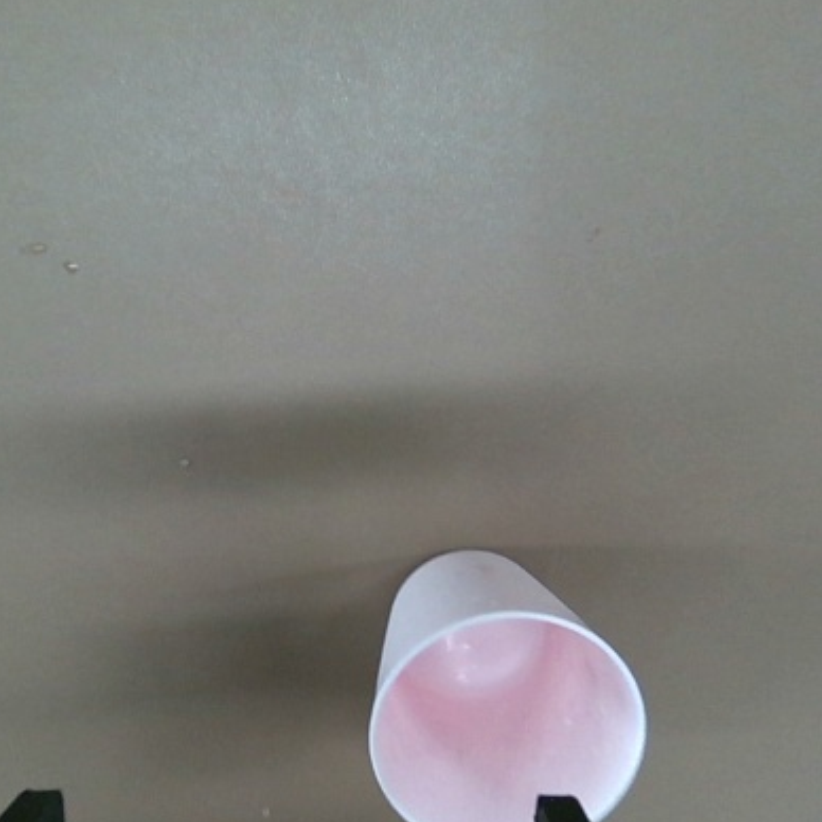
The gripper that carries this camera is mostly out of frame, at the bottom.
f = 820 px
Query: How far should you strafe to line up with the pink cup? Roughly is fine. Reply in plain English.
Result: Should be 65mm right.
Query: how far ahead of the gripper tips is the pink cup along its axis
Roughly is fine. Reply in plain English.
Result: Looks like 123mm.
